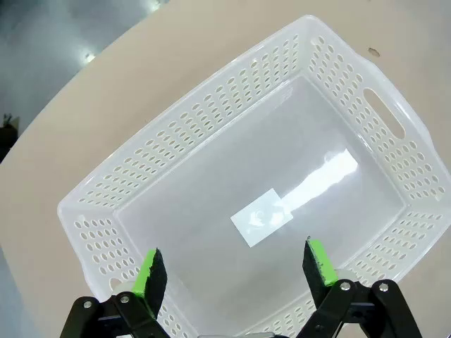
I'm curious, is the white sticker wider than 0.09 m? No.
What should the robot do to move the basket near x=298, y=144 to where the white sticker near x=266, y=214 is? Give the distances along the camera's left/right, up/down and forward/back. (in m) left: 0.032, down: 0.067 and back: 0.005
